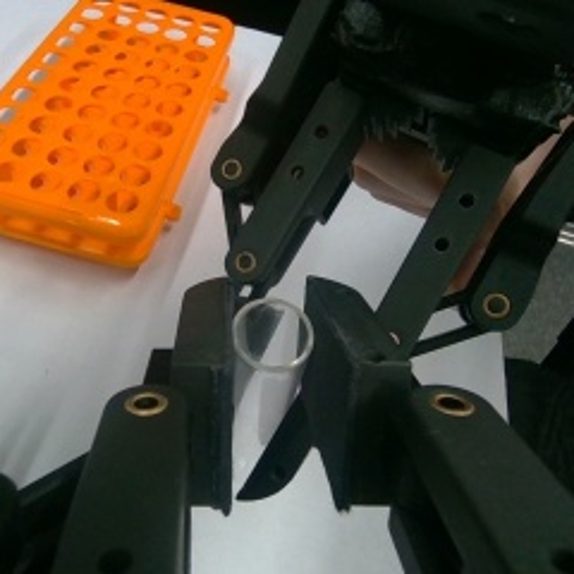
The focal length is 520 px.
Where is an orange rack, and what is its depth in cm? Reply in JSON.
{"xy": [60, 173], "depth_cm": 29.5}
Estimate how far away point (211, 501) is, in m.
0.079
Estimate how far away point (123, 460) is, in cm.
6.0
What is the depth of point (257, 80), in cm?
45.3
